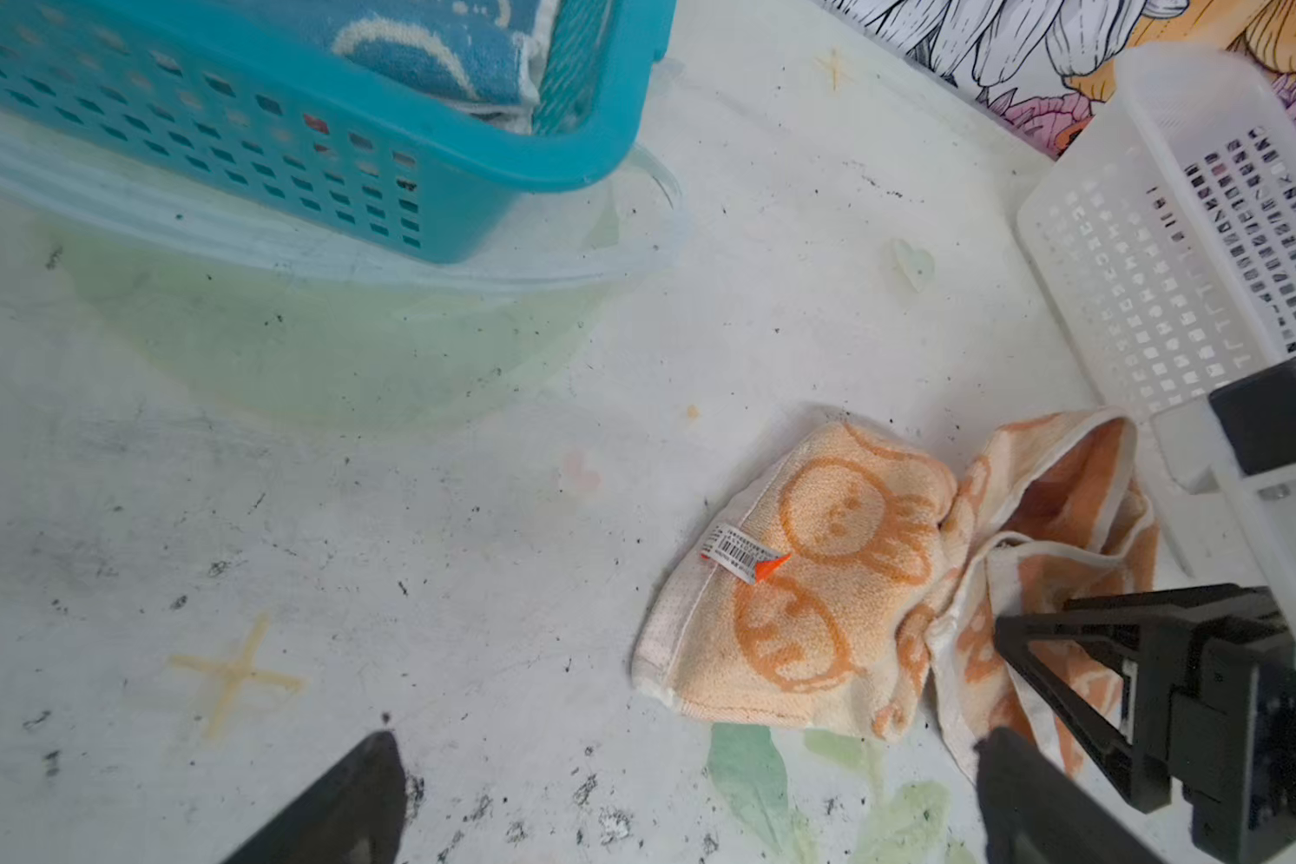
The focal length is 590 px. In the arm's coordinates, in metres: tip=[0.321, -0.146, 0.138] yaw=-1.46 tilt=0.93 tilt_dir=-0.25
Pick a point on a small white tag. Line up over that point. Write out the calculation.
Small white tag: at (733, 554)
Where the gripper would land: (529, 729)
Offset right in the picture ≈ 0.074 m
Offset up in the picture ≈ 0.059 m
Picture right, in the arm's axes = (cos(yaw), sin(yaw)) = (cos(-1.46), sin(-1.46)) = (0.111, -0.994)
Picture up, in the arm's axes = (-sin(yaw), cos(yaw)) = (0.994, 0.111)
Move = offset right × picture right + offset up × picture up = 0.074 × (0.111, -0.994) + 0.059 × (0.994, 0.111) = (0.067, -0.067) m
Goal = tip + move = (0.321, -0.146) + (0.067, -0.067) = (0.388, -0.213) m
Distance to move = √(0.067² + (-0.067)²) = 0.095 m
Lined up to begin with (within 0.02 m)? 0.095 ≥ 0.02, so no
